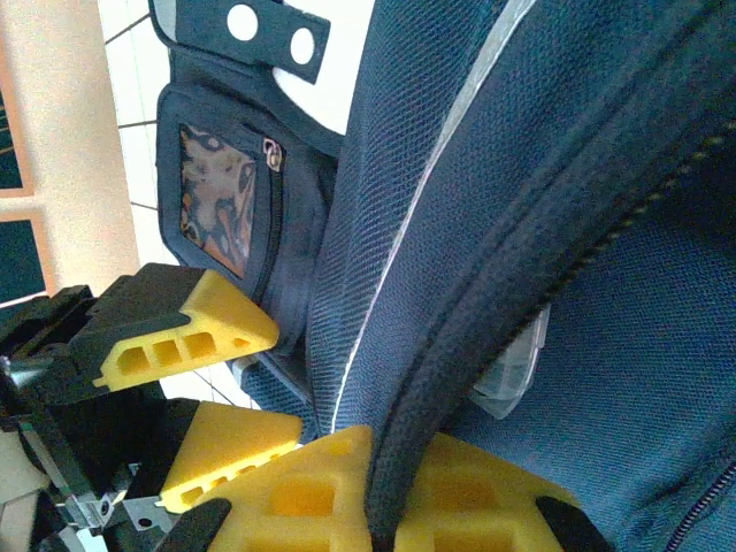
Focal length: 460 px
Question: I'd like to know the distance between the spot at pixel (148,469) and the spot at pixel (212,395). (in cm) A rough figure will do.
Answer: Approximately 36 cm

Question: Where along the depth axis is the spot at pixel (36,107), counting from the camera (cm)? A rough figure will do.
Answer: Approximately 59 cm

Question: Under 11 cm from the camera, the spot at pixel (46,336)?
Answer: No

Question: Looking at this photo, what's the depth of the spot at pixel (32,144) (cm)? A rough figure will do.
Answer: Approximately 60 cm

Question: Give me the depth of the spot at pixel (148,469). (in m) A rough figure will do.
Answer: Approximately 0.20 m

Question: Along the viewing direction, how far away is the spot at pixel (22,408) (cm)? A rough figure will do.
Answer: Approximately 16 cm

